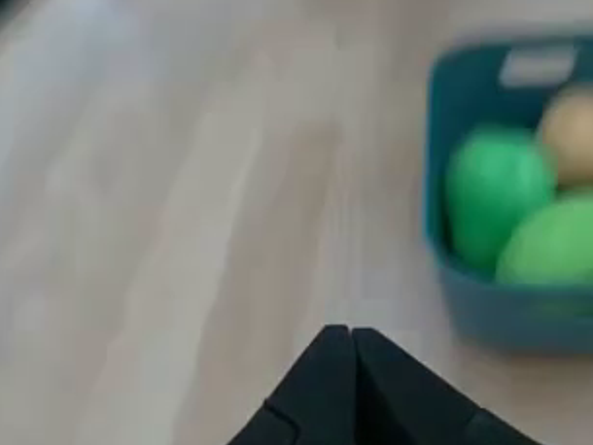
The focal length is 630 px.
Operator: From the camera's point of view, is pixel (203, 96) or the container seen at (570, 313) farther away?
Robot: Pixel (203, 96), I'd say.
Operator: Is pixel (247, 399) or is pixel (271, 216) the farther one from the camera?
Robot: Pixel (271, 216) is the farther one.
Operator: What is the depth value of pixel (16, 424), in millimetres?
Robot: The depth is 282 millimeters.
